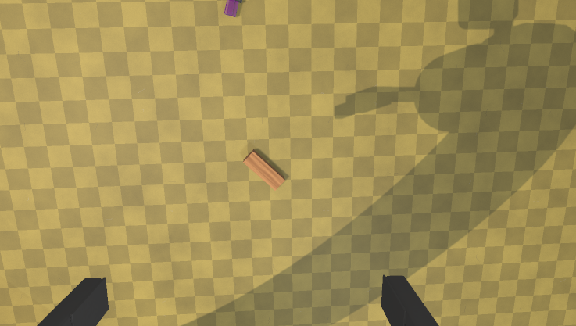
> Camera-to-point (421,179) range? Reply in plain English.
I'd estimate 43.2 centimeters.
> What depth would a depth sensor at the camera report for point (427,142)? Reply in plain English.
About 42.1 centimeters from the camera.
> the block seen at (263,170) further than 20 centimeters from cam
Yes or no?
Yes
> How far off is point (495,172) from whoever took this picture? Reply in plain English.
Roughly 43.7 centimeters.
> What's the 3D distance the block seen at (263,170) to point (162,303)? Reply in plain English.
I get 21.6 centimeters.
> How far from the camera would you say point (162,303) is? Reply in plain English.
The depth is 44.5 centimeters.
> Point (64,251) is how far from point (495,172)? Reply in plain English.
About 52.4 centimeters apart.
